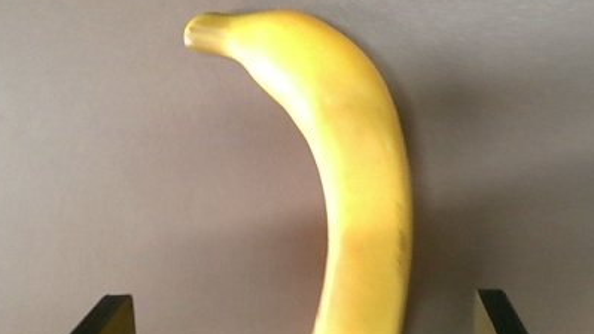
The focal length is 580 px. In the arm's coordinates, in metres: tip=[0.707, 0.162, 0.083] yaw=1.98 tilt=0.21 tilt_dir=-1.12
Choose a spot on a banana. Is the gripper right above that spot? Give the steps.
Banana: pixel (314, 72)
Where the gripper would land: (344, 241)
Error right in the picture ≈ -0.012 m
Error up in the picture ≈ 0.062 m
Picture right, in the arm's axes = (cos(yaw), sin(yaw)) = (cos(1.98), sin(1.98)) = (-0.398, 0.917)
Picture up, in the arm's axes = (-sin(yaw), cos(yaw)) = (-0.917, -0.398)
Move = error right × picture right + error up × picture up = -0.012 × (-0.398, 0.917) + 0.062 × (-0.917, -0.398) = (-0.052, -0.036) m
Goal = tip + move = (0.707, 0.162) + (-0.052, -0.036) = (0.655, 0.126) m
Distance to move = √((-0.052)² + (-0.036)²) = 0.063 m
Lined up (within 0.02 m)? 0.063 ≥ 0.02, so no
